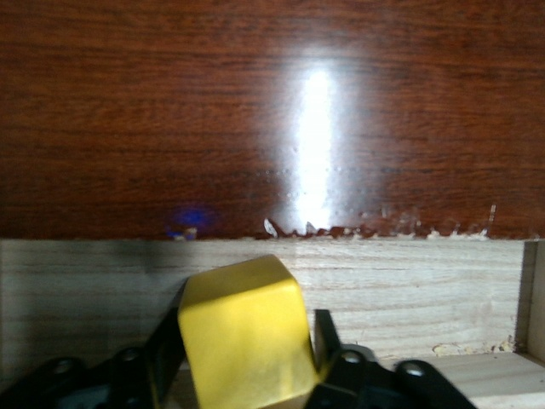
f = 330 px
From this vantage point, how far off is the surface at [116, 69]? (Unit: meters) Return JSON.
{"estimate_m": 0.082}

How far into the scene is the block near [247, 341], counting from the camera? (Unit: meters) Return JSON.
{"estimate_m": 0.126}

What is the depth value of the surface at [352, 113]? (Unit: meters) Return JSON.
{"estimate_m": 0.092}

Is the distance from the camera to the surface at [399, 69] smaller than the distance from the camera to the surface at [81, 270]? Return JSON.
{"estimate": true}

